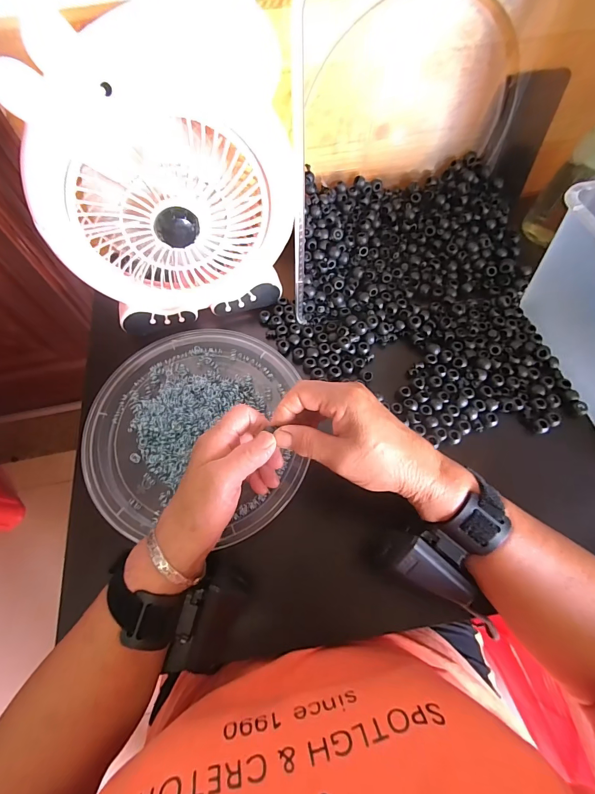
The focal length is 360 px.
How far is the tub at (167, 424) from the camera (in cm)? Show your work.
Edge pixels: (80, 461), (308, 462)
Actual size ≈ 25.1 cm
Size in the image = √((308 - 80)² + (462 - 461)²) = 228 px
Distance = focal length · actual size / size in the image = 360 · 25.1 / 228 = 39.6 cm
